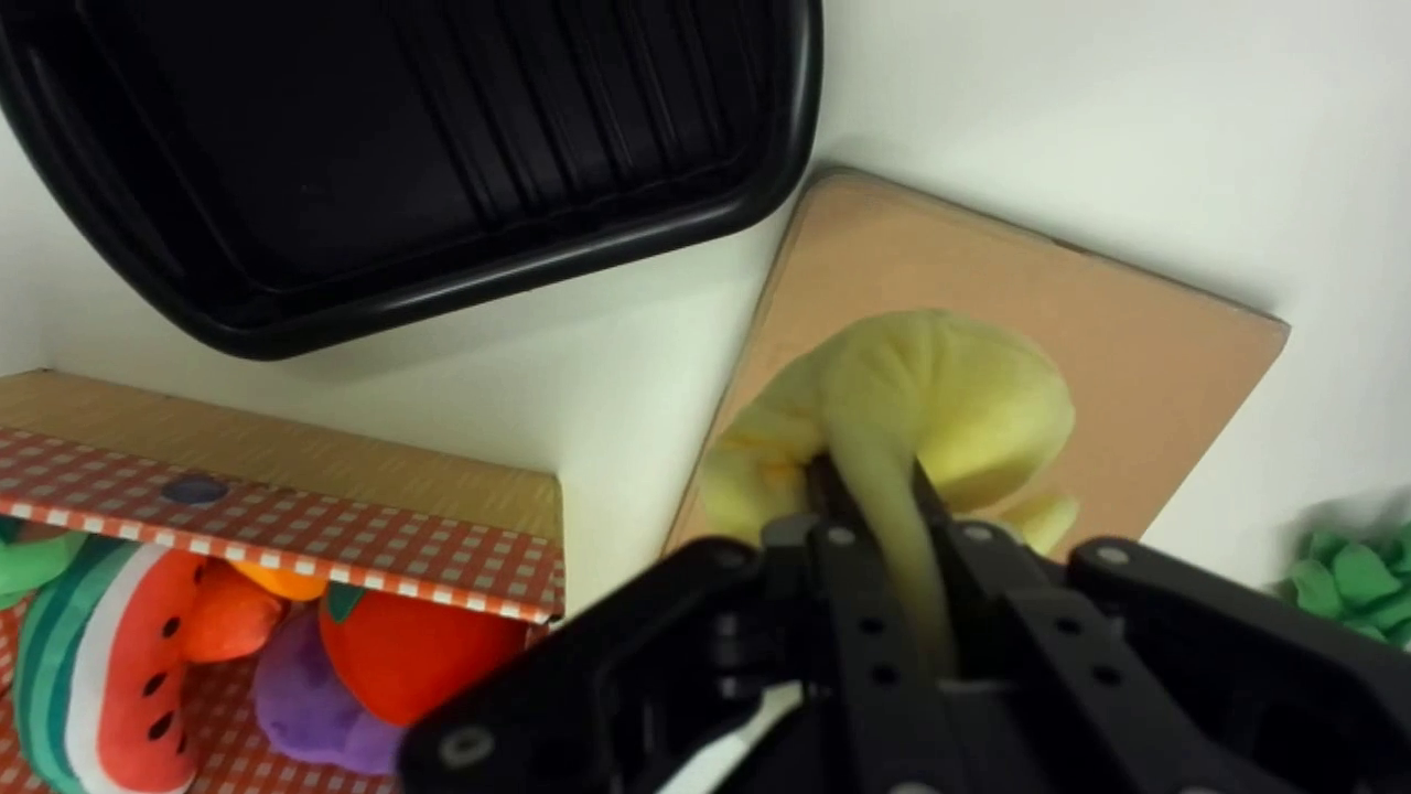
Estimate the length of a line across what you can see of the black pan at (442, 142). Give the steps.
Physical size ≈ 24.8 cm
Edge pixels: (42, 180), (797, 180)
Apparent size = 797 − 42 = 755 px
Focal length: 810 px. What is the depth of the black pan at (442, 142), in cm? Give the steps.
Depth = focal length × physical size ÷ apparent size = 810 × 24.8 ÷ 755 = 26.6 cm
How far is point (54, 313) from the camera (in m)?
0.326
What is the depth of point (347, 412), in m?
0.339
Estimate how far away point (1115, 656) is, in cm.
9.3
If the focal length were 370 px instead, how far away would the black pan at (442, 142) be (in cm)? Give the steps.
Depth = focal length × physical size ÷ apparent size = 370 × 24.8 ÷ 755 = 12.2 cm
